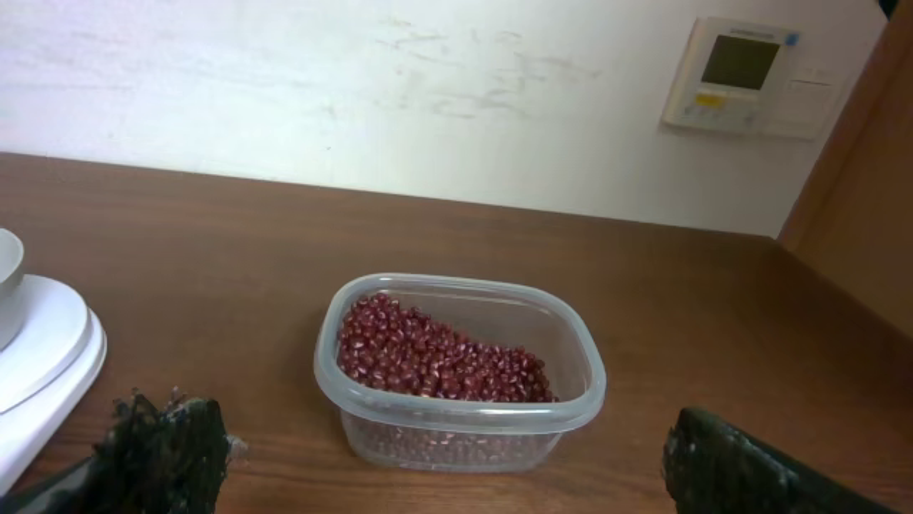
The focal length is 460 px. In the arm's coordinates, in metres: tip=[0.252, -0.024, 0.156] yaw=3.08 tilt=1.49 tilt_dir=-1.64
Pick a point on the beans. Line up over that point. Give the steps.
Beans: at (435, 354)
Where the gripper would land: below the image
Error right in the image ≈ 0.003 m
Error up in the image ≈ 0.144 m
Image right, in the arm's axes = (cos(yaw), sin(yaw)) = (cos(3.08), sin(3.08)) = (-0.998, 0.062)
Image up, in the arm's axes = (-sin(yaw), cos(yaw)) = (-0.062, -0.998)
Move = error right × image right + error up × image up = 0.003 × (-0.998, 0.062) + 0.144 × (-0.062, -0.998) = (-0.012, -0.144) m
Target = tip + move = (0.252, -0.024) + (-0.012, -0.144) = (0.240, -0.168) m
Length of the move = √((-0.012)² + (-0.144)²) = 0.144 m
Lined up to begin with (within 0.02 m)? 0.144 ≥ 0.02, so no
